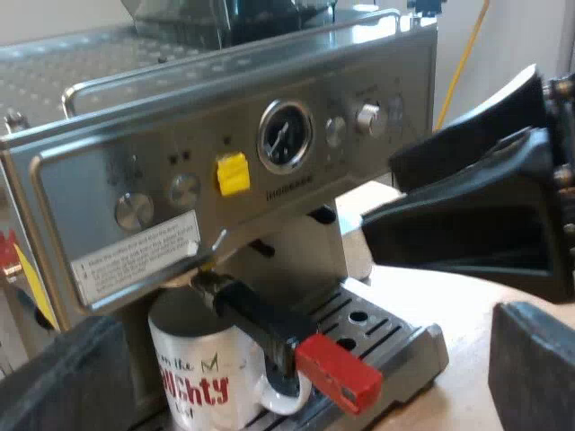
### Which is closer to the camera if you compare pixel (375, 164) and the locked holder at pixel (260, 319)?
the locked holder at pixel (260, 319)

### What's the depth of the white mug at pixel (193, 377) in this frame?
39.2 centimetres

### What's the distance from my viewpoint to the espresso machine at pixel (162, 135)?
27.0 centimetres

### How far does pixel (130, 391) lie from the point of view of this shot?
12.3 centimetres

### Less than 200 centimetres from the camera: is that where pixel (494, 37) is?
yep

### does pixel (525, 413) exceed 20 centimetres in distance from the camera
nope

